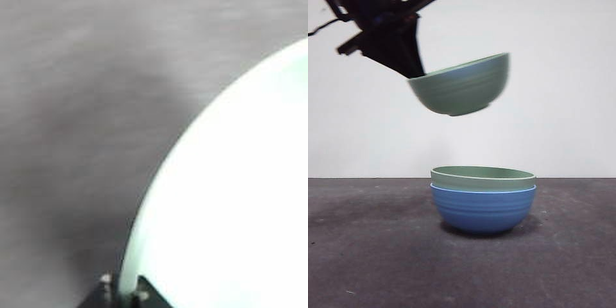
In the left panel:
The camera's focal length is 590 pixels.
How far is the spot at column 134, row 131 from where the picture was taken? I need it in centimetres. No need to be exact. 38 centimetres
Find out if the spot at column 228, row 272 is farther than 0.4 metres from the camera no
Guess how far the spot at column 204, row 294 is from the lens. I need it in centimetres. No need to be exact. 16 centimetres
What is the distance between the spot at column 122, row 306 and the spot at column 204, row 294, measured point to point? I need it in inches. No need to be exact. 2 inches
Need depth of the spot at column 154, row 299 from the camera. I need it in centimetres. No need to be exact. 12 centimetres
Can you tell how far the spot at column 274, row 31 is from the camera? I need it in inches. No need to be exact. 17 inches
